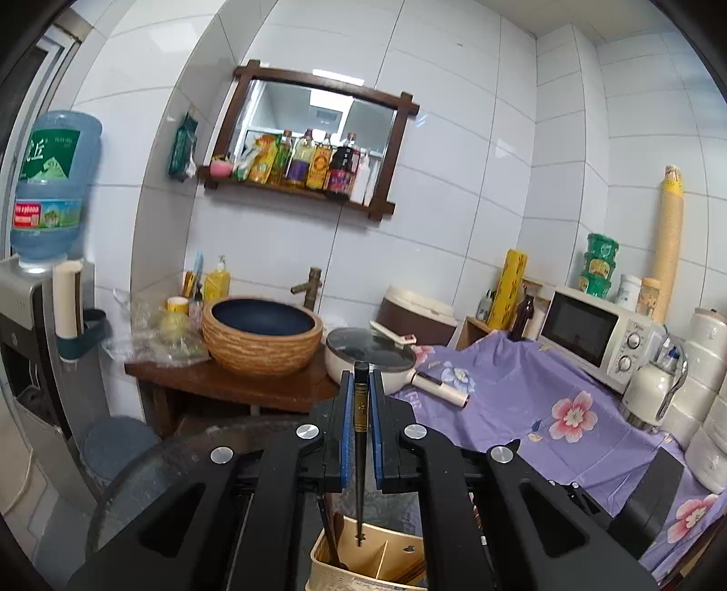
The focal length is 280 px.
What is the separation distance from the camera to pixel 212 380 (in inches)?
26.05

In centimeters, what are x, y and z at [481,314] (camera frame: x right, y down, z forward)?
(56.7, 4.1, 125.4)

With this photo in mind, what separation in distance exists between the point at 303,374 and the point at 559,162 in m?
1.444

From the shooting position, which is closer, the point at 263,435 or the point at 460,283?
the point at 263,435

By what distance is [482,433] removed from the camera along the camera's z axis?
69.4 cm

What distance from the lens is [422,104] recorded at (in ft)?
3.180

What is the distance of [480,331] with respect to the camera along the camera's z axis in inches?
47.52

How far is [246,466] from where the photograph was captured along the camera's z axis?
0.222 feet

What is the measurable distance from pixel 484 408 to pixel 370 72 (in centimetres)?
136.0

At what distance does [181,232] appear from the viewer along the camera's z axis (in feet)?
2.808

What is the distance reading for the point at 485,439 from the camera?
67.9 cm

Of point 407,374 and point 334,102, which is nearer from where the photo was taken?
point 407,374

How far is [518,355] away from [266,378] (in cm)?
87.2

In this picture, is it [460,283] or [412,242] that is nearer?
[412,242]

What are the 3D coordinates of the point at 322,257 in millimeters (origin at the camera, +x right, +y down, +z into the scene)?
(-158, -188, 1079)

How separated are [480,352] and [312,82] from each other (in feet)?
4.172

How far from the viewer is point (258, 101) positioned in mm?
846
